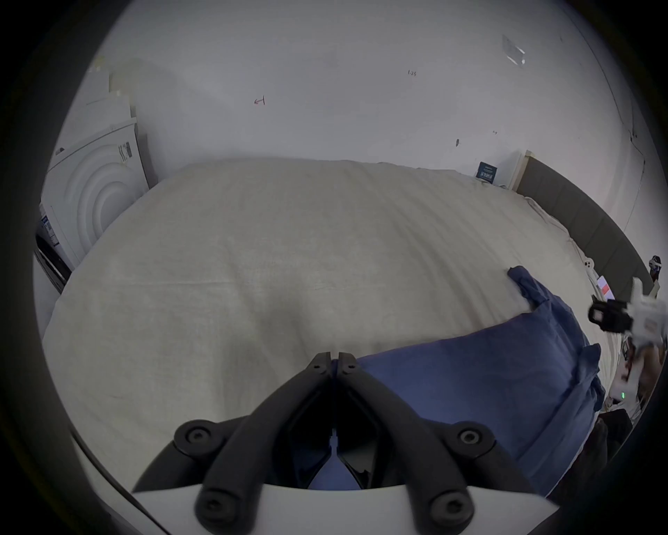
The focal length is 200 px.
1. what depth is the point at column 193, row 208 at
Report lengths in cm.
38 centimetres.
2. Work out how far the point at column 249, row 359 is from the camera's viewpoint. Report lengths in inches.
7 inches.
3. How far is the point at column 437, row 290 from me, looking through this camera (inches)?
10 inches.
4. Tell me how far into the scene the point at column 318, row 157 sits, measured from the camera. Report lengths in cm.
80 centimetres.
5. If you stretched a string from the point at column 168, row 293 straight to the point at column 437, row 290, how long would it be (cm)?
39 centimetres.
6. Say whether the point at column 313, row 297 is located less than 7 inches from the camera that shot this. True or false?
False.
